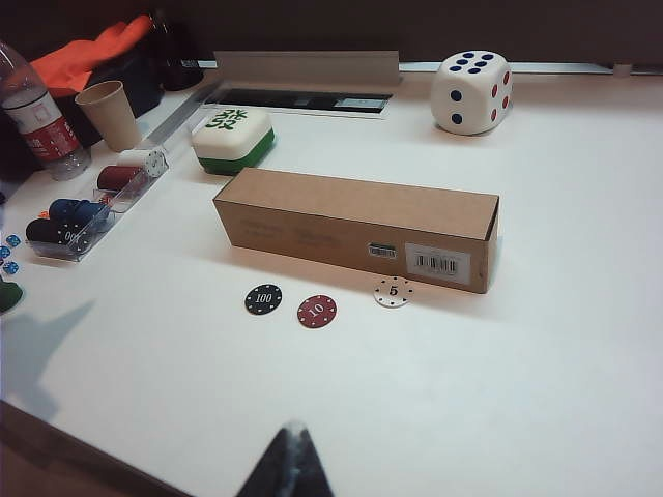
Question: Does a 7 centimetres opening suffice to grasp the large white die across its width? (yes/no)
Answer: No

Question: Compare the depth of the large white die and the white chip at pixel (393, 293); which is closer to the camera?
Answer: The white chip

Question: What's the actual width across the white chip at pixel (393, 293)?
Answer: Roughly 4 centimetres

Question: Before I do anything, I need to know how wide the black chip at pixel (264, 300) is.
Answer: Roughly 4 centimetres

Question: Can the hand, opened 8 centimetres, get around the dark red chip at pixel (318, 312)? (yes/no)
Answer: Yes

Question: Find the distance between the brown cardboard box and the camera.
Answer: Roughly 45 centimetres

